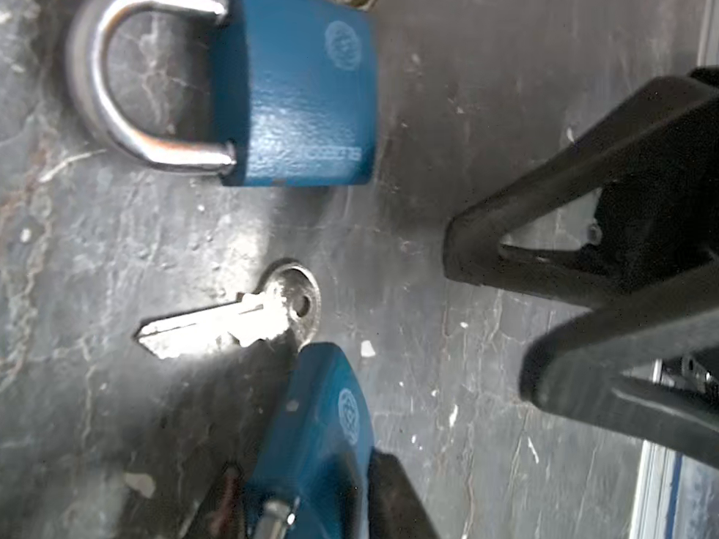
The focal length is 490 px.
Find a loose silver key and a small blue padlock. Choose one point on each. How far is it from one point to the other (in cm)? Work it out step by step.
Loose silver key: pixel (230, 320), depth: about 10.2 cm
Small blue padlock: pixel (311, 457), depth: about 8.3 cm
Difference in the image plane: about 2.4 cm
Depth difference = 10.2 - 8.3 = 1.9 cm
Straight-line distance = sqrt(difference in the image plane^2 + depth difference^2) = sqrt(2.4^2 + 1.9^2) = 3.1 cm
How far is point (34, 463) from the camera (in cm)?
8.0
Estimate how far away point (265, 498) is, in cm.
7.8
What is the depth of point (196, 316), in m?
0.097
